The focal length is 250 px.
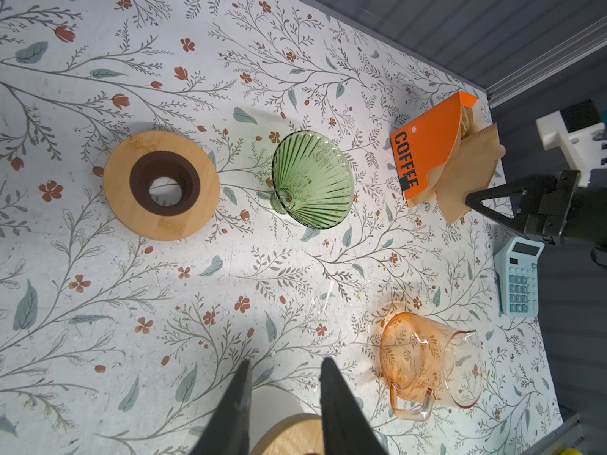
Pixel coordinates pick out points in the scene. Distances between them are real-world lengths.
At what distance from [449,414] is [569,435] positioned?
385 mm

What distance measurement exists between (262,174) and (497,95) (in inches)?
29.34

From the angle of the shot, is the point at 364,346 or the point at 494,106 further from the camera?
the point at 494,106

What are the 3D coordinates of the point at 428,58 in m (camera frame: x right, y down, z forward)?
(0.286, -0.366, 0.615)

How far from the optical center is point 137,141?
0.741ft

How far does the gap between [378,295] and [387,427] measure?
155 millimetres

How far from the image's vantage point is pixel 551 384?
0.56m

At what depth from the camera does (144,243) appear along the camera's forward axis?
0.24m

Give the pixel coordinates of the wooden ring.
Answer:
(161,185)

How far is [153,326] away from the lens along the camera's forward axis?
0.746ft

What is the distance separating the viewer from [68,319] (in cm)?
19.8

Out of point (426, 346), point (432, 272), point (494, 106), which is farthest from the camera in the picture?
point (494, 106)

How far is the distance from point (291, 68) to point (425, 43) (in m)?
0.38

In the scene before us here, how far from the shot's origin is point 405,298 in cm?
39.9

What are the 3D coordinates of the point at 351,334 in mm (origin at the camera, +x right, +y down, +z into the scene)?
(61, 130, 337)

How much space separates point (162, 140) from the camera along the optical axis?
238 mm

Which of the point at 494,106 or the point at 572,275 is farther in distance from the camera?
the point at 494,106

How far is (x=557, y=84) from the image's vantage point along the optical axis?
638 mm

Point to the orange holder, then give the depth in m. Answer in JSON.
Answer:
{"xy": [430, 154], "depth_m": 0.399}
